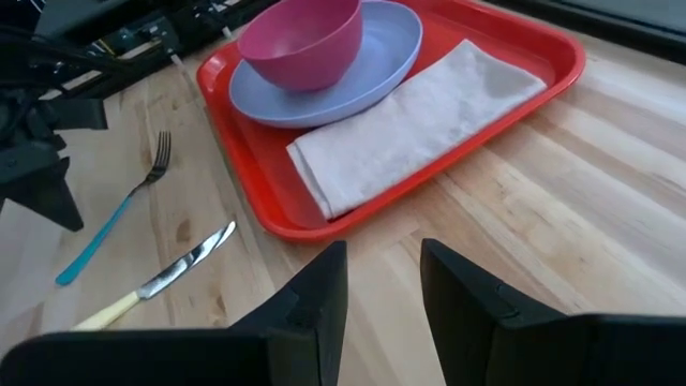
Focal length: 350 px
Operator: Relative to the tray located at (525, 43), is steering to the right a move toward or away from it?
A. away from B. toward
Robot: B. toward
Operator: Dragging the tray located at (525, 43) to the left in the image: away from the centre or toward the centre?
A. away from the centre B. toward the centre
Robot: B. toward the centre
